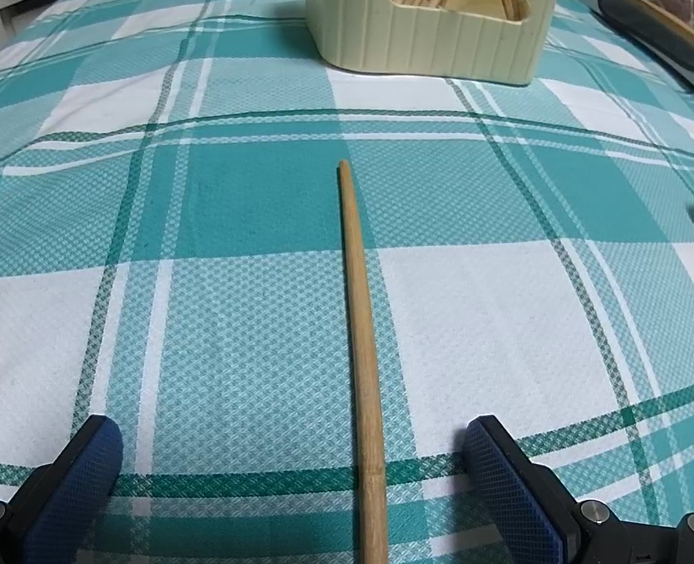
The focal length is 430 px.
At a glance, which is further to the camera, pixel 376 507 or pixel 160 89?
pixel 160 89

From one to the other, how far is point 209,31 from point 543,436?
33.7 centimetres

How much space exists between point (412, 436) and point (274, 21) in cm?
32.4

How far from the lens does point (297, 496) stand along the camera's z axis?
0.325ft

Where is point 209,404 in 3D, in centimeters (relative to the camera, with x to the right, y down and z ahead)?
(-3.8, 3.4, 11.2)

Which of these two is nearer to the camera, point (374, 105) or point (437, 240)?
point (437, 240)

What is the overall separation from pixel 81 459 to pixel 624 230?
235mm

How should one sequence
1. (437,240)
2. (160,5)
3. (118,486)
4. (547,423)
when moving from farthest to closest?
(160,5) → (437,240) → (547,423) → (118,486)

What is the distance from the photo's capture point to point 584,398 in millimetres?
123

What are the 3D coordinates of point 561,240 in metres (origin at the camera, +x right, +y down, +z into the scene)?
(0.093, -0.018, 0.167)

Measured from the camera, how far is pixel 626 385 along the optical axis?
0.416 ft

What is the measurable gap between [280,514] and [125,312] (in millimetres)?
81

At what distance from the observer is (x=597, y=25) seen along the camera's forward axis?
0.494 meters

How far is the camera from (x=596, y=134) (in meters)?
0.240

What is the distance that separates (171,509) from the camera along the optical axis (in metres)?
0.092

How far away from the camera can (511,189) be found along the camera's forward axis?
184 mm

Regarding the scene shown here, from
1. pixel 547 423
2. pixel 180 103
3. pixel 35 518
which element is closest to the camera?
pixel 35 518

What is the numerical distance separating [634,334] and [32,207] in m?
0.261

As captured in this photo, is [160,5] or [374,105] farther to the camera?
[160,5]

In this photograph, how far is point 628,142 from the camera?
9.61 inches

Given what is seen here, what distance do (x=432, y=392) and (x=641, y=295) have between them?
114 mm

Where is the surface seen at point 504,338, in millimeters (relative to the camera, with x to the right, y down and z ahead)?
(53, 18, 135)

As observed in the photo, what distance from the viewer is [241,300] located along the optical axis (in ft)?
0.440
